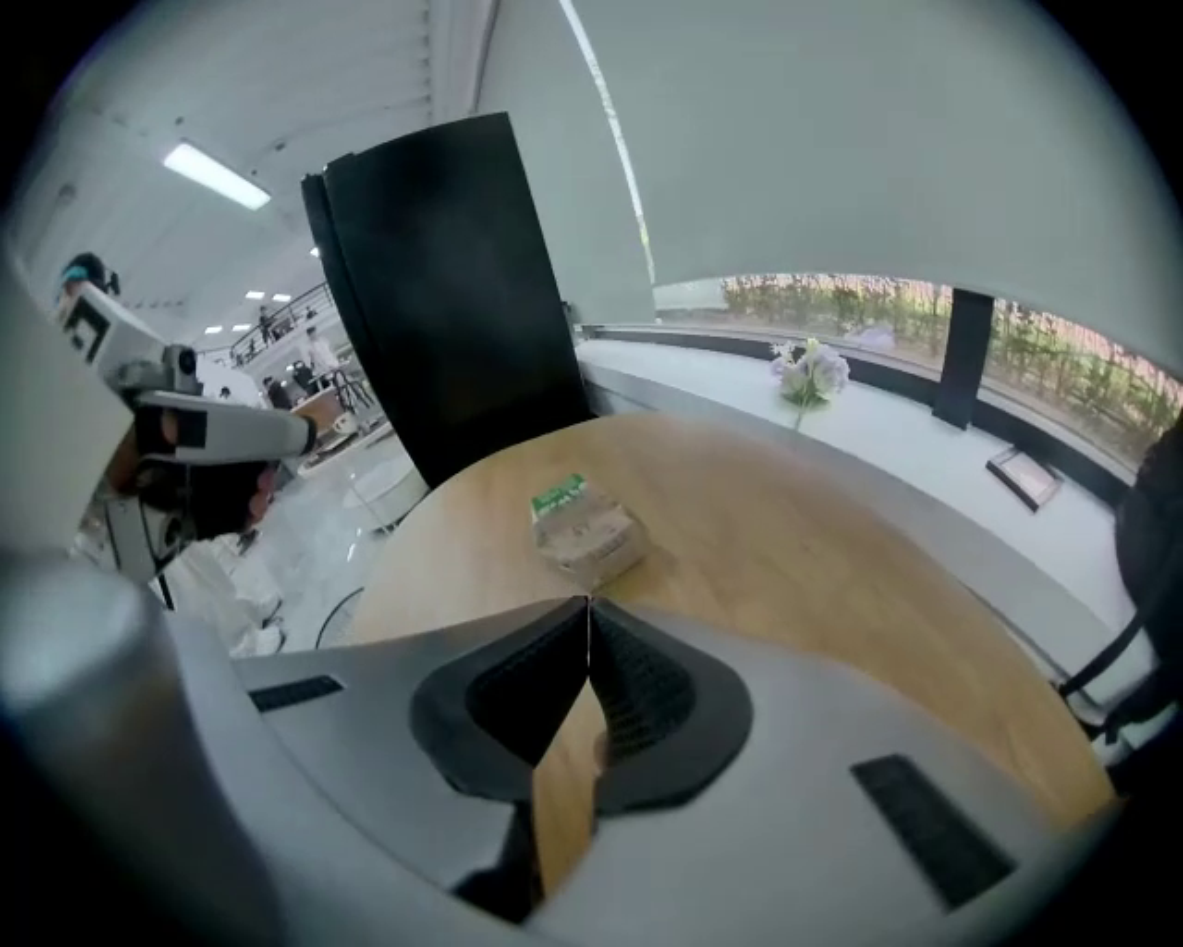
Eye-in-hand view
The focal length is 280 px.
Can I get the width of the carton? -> 9.3cm
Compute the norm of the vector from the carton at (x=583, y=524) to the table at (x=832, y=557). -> 19.6cm
